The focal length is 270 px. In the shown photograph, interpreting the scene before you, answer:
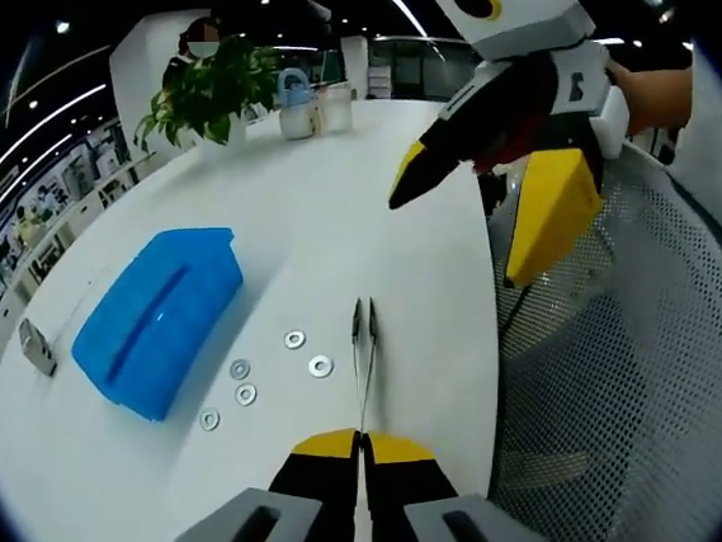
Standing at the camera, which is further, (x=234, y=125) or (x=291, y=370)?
(x=234, y=125)

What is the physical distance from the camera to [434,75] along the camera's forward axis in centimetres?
423.7

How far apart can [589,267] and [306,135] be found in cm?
67.8

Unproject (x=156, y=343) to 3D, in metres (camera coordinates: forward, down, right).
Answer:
(0.137, 0.044, -0.138)

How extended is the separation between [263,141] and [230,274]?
62.7 cm

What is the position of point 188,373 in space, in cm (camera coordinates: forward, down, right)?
(16.7, 7.7, -13.6)

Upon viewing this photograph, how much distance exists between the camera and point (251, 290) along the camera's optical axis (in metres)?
0.23

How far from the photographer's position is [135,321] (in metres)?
0.20

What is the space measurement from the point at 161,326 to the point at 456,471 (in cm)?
20.5

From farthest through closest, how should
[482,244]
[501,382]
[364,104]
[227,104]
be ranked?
[364,104] → [227,104] → [482,244] → [501,382]

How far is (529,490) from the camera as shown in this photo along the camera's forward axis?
0.09 m

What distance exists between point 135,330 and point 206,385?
0.407ft

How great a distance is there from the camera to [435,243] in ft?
0.84

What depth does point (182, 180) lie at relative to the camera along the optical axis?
555 mm

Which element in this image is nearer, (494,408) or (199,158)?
(494,408)

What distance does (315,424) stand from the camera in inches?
5.50

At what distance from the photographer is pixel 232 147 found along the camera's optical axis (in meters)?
0.58

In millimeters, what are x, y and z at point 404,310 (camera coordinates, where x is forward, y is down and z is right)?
(199, 30, 33)

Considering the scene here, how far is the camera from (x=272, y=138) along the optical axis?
2.262 ft

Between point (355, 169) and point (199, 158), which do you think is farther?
point (199, 158)

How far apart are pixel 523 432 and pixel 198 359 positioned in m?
0.24

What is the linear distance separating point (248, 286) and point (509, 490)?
259 mm

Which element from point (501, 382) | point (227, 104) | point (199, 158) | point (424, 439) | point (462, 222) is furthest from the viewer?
point (199, 158)
